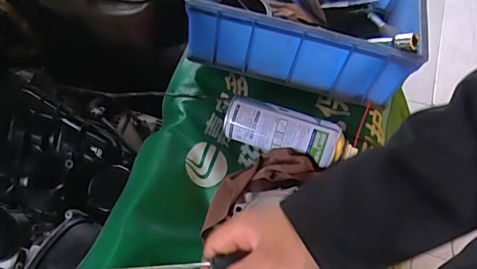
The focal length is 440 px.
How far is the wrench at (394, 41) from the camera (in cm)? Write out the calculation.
Edges: (367, 39), (417, 48)
True size parallel to the image plane: about 7.0 cm
Apparent size = sqrt((417 - 367)^2 + (48 - 39)^2) = 51 px
Distance from the camera = focal length * true size / apparent size = 440 * 7.0 / 51 = 60.4 cm
